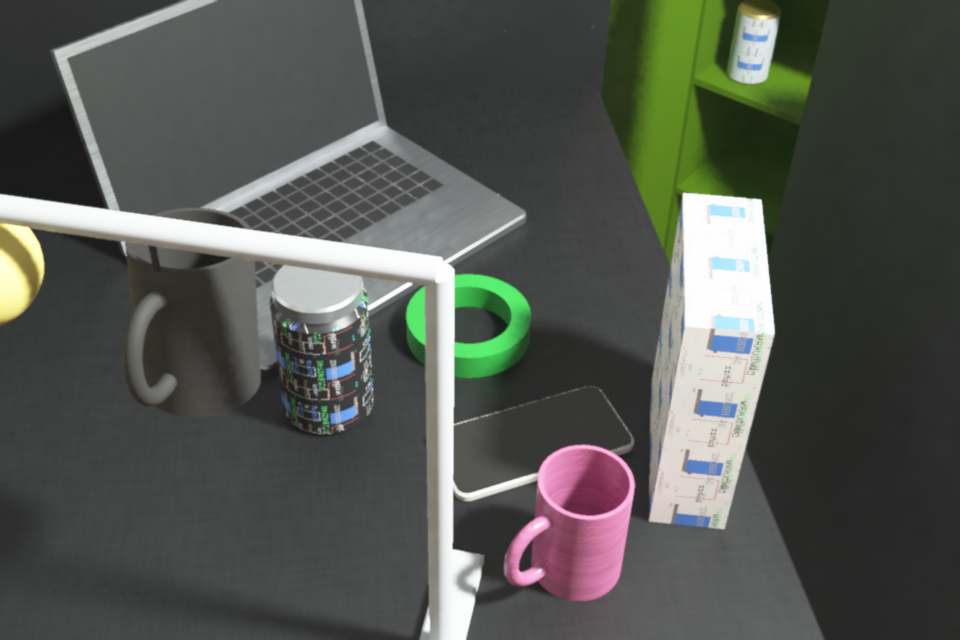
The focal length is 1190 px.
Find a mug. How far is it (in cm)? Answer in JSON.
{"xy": [574, 540], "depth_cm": 80.9}
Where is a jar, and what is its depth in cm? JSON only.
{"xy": [322, 348], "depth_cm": 89.9}
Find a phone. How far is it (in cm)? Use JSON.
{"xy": [530, 439], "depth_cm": 95.9}
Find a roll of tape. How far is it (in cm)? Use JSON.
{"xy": [484, 352], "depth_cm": 101.1}
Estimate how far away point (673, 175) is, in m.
2.060
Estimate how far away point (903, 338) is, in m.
1.275
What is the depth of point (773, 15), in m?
1.838
